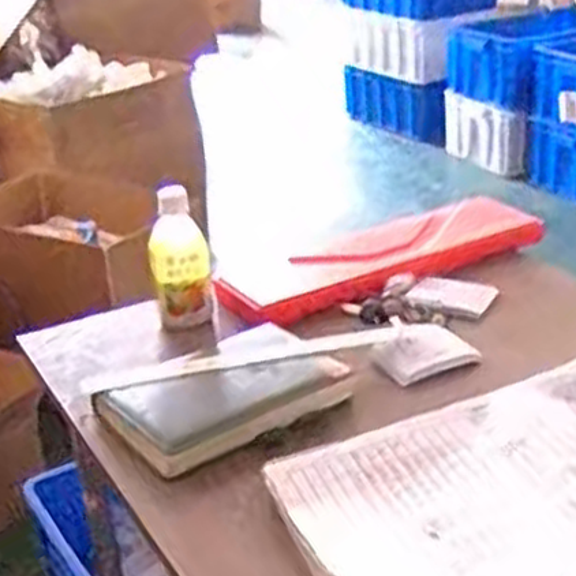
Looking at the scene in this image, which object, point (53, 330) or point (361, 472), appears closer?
point (361, 472)

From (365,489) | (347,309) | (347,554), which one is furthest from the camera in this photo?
(347,309)

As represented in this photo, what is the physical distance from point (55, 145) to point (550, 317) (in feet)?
5.937

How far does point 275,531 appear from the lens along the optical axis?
0.703 meters

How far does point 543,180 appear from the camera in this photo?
9.353 feet

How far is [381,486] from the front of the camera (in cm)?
72.7

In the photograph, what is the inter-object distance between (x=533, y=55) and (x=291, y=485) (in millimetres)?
2347

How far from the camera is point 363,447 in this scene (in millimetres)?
766

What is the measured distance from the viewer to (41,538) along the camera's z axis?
57.29 inches

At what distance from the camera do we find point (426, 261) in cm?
111.7

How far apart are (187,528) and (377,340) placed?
0.292m

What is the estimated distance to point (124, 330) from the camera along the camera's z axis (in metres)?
1.038

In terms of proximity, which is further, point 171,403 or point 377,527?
point 171,403

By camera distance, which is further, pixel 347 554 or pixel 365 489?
pixel 365 489

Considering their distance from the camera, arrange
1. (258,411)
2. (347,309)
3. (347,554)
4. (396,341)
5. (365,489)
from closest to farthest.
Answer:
(347,554) < (365,489) < (258,411) < (396,341) < (347,309)

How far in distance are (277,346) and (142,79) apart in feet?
6.188

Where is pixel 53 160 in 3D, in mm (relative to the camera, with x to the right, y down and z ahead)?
(-644, -349, 2657)

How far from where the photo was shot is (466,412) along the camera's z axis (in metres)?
0.797

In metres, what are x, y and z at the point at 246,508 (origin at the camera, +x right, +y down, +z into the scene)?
(-0.033, 0.174, 0.748)

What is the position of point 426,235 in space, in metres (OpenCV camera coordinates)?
(0.172, -0.064, 1.191)

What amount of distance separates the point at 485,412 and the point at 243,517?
0.220 meters

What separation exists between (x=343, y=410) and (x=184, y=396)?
14.7 cm

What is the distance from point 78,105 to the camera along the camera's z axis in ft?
8.575
